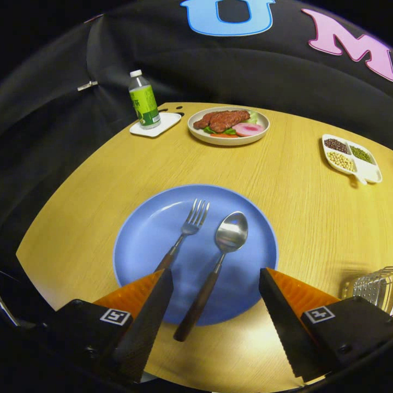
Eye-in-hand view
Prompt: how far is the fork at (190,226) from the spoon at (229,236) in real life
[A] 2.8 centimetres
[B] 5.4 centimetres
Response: B

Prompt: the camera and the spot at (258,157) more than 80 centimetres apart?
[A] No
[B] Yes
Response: A

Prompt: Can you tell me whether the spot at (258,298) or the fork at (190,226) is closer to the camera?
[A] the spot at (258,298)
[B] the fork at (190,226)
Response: A

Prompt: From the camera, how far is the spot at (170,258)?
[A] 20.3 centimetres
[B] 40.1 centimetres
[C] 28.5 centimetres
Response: A

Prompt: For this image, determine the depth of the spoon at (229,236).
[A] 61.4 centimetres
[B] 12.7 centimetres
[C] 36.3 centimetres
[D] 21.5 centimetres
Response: D

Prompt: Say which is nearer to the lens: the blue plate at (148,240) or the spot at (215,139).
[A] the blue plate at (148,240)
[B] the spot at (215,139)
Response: A

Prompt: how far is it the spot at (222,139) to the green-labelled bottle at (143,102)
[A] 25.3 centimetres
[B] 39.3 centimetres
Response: A

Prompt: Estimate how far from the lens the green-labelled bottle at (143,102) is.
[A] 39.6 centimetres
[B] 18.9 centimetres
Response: A

